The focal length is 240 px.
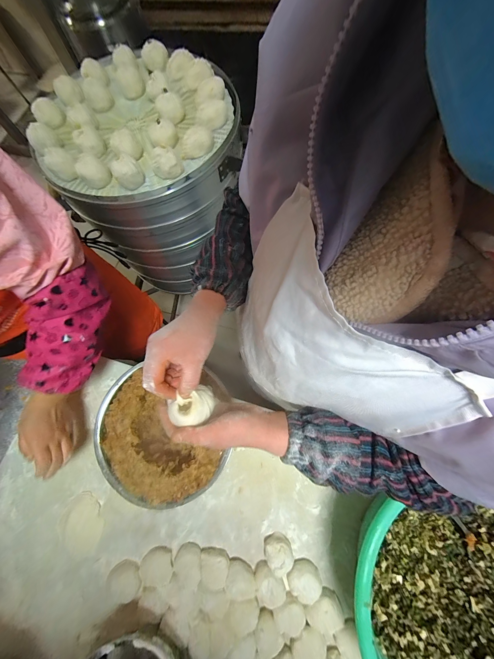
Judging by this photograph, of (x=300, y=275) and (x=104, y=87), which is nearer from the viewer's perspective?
(x=300, y=275)

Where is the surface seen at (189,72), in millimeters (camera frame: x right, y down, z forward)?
(-160, -711, 671)

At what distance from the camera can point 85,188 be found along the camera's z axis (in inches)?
22.76

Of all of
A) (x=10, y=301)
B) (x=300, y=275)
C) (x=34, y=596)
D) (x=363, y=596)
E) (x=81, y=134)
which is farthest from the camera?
(x=81, y=134)

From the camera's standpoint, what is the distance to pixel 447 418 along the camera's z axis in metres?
0.163

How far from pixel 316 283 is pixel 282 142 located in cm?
10.9

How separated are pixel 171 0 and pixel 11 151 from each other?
4.986 feet

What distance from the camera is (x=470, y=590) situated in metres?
0.409

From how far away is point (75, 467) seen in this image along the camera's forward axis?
1.686ft

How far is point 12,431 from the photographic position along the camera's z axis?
21.50 inches

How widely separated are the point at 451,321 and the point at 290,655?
606 millimetres

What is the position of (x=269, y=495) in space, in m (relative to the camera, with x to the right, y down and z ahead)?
(0.047, 0.337, 0.493)

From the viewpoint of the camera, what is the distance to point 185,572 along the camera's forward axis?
44.3cm

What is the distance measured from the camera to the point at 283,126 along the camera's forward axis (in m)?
0.172

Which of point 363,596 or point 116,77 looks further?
point 116,77

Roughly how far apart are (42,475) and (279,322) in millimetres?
504

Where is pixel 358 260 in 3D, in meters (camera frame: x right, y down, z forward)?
(0.077, -0.048, 0.168)

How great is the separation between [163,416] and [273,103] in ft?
1.100

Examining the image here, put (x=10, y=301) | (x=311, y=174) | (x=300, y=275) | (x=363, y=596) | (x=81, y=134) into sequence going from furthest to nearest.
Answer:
1. (x=81, y=134)
2. (x=10, y=301)
3. (x=363, y=596)
4. (x=300, y=275)
5. (x=311, y=174)

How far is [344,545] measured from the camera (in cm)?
46.3

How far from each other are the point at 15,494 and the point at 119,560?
10.14 inches

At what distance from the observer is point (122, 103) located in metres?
0.676

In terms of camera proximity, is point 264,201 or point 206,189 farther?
point 206,189
